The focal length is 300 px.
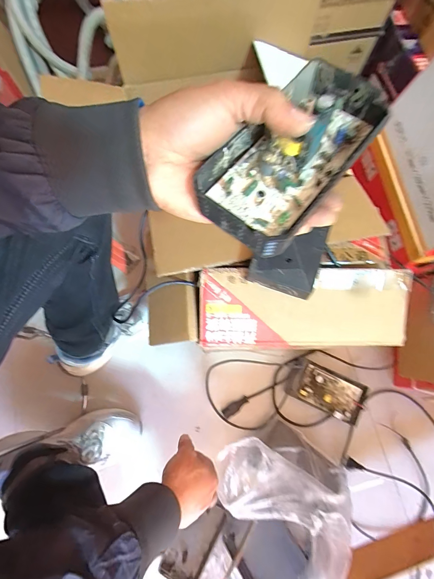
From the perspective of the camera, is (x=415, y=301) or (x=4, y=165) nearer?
(x=4, y=165)

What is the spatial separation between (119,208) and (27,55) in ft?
2.474

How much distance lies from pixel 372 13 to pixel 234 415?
84.3 cm

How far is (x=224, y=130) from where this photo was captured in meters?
0.212

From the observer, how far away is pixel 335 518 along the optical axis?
1.421ft

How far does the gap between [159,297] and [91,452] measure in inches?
12.77

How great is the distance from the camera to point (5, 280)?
0.293 m

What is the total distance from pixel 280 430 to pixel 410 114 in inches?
24.66

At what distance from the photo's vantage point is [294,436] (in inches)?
23.74

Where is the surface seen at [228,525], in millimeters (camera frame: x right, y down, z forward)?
(24, 479, 609)

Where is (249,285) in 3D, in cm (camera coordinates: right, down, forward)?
(5.0, -0.6, 45.0)

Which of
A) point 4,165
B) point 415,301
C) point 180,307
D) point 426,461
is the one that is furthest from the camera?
point 426,461

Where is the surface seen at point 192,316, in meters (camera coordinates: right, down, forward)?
(-0.039, 0.043, 0.472)

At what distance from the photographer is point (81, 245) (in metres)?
0.353

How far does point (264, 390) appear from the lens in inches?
27.60

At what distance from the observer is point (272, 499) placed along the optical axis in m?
0.453

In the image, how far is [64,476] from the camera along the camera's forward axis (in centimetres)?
47.3

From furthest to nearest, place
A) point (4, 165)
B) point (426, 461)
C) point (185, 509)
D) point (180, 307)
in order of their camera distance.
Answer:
point (426, 461) > point (180, 307) > point (185, 509) > point (4, 165)

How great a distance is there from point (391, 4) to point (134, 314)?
78.2 centimetres

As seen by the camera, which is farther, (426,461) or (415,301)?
(426,461)

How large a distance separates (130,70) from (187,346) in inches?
22.79

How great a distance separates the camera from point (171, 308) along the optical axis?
0.491 metres

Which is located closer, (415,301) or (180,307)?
(180,307)
